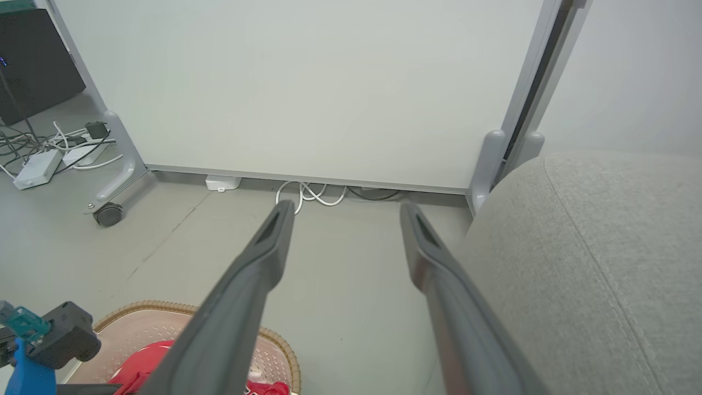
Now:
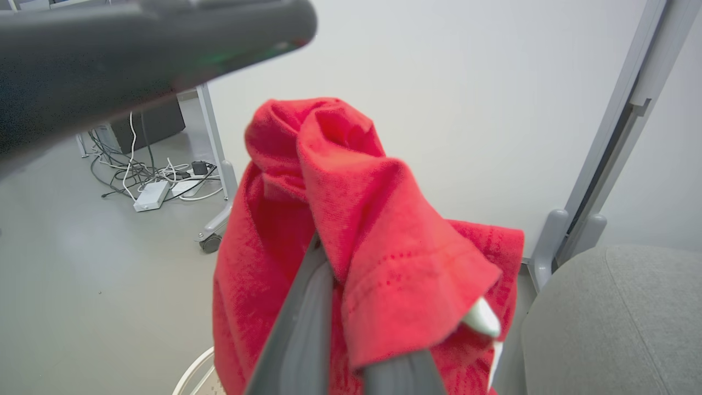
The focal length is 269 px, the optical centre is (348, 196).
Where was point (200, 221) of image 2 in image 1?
[93, 190]
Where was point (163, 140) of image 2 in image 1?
[58, 105]
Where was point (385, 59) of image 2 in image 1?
out of view
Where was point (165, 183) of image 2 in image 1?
[55, 152]
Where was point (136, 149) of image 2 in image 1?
[24, 118]
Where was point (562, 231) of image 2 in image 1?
[499, 156]
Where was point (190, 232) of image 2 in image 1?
[85, 206]
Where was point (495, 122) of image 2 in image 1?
[420, 25]
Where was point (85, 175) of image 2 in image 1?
out of view
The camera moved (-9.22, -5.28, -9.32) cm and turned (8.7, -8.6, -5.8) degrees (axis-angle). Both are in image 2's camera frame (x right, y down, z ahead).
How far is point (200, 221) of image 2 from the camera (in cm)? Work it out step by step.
In image 1: (93, 190)
Lens distortion: too large to triangulate
Depth ≈ 101.3 cm
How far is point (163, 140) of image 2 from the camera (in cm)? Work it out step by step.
In image 1: (58, 105)
Lens distortion: too large to triangulate
Depth ≈ 188.9 cm
